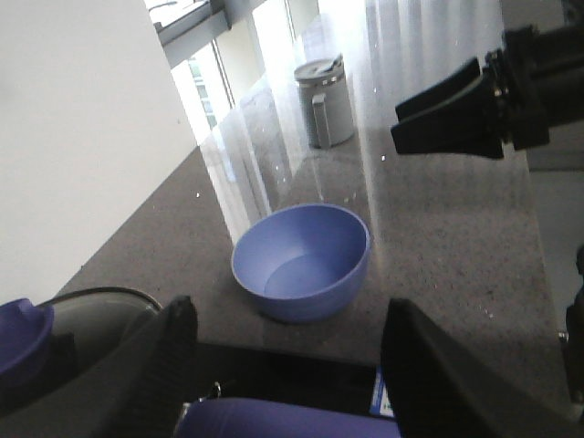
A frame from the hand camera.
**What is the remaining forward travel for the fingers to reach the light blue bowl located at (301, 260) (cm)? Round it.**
37

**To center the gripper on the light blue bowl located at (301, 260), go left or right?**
right

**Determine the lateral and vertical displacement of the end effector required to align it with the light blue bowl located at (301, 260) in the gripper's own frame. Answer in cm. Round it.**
right: 2, then down: 18

